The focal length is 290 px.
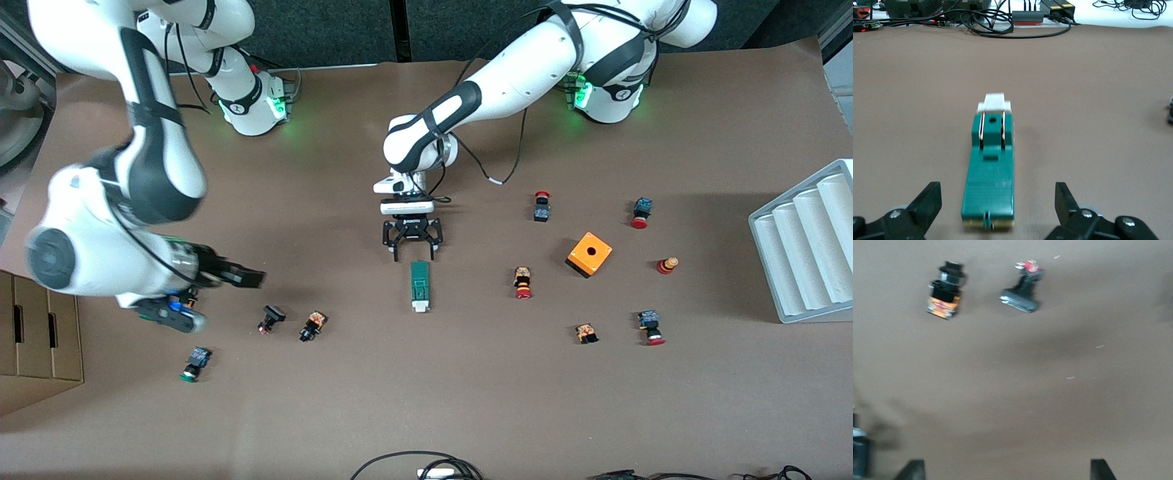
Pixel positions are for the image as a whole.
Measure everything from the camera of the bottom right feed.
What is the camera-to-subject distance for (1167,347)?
1.403 ft

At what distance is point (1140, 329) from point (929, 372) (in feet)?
1.11

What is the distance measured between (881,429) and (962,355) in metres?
0.23

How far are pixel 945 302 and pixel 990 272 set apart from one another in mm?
76

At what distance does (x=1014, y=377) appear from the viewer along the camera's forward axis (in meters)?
0.48

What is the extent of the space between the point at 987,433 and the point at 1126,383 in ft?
0.84

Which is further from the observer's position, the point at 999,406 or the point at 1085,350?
the point at 999,406

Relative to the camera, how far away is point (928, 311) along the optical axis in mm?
423

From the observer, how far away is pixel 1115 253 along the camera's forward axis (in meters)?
0.39

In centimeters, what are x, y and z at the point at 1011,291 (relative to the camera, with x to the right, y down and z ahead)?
(-0.2, -9.2, 39.5)

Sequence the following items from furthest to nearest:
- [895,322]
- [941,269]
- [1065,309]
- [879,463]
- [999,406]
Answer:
[879,463], [999,406], [895,322], [1065,309], [941,269]

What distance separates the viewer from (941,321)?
452mm

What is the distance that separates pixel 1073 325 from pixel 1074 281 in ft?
0.21

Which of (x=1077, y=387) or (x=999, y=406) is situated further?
(x=999, y=406)

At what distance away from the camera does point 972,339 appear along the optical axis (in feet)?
1.50

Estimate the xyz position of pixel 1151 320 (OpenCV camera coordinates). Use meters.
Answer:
(0.201, -0.058, 0.415)

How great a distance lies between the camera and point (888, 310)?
45.5cm

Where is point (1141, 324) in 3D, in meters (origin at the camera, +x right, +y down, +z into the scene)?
(0.188, -0.052, 0.419)

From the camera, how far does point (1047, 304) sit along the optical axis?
42.4cm

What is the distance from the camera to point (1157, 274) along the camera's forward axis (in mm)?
390

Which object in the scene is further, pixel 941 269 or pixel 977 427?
pixel 977 427

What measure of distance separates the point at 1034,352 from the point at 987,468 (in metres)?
0.26

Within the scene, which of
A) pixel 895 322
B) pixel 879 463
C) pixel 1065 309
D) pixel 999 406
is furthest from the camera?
pixel 879 463
